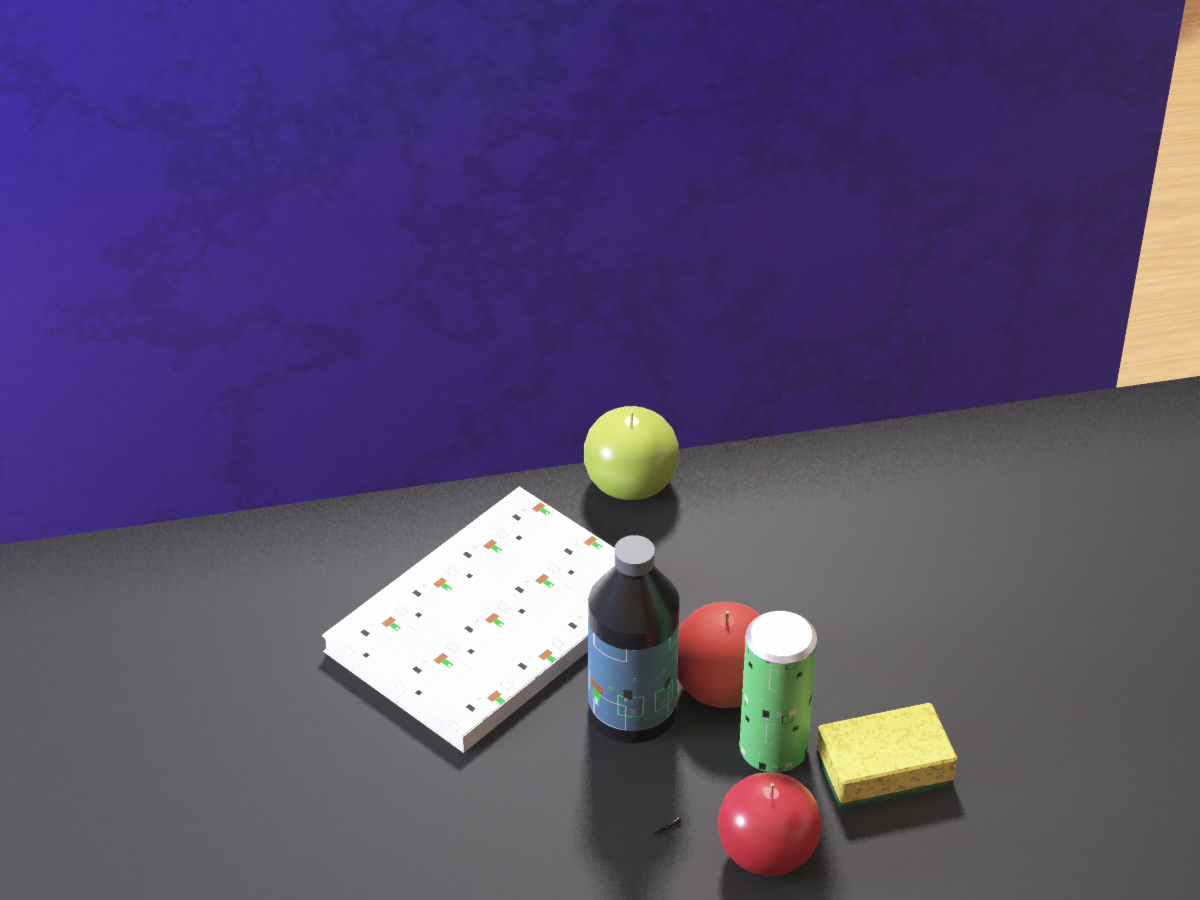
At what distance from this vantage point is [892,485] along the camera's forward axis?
232.9 centimetres

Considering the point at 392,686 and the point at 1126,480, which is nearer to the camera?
the point at 392,686

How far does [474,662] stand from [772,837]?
12.09 inches

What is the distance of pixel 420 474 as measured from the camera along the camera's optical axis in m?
2.717

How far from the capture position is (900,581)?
7.370 ft

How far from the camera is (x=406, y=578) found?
222.0 centimetres

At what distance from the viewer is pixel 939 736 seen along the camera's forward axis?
6.832 ft

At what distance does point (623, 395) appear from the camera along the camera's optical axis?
8.857 feet

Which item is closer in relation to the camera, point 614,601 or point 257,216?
point 614,601

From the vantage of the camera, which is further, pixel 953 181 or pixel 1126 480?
pixel 953 181

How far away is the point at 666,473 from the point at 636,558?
0.277m

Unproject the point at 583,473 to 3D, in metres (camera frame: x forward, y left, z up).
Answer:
(2.339, 0.014, -0.020)

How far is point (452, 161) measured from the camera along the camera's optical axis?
2.458 m

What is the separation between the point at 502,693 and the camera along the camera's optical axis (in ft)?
6.989

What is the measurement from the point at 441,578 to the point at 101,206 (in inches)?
19.24

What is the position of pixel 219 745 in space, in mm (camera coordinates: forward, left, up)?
(2117, 297, -231)

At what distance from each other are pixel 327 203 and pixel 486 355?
25.2cm
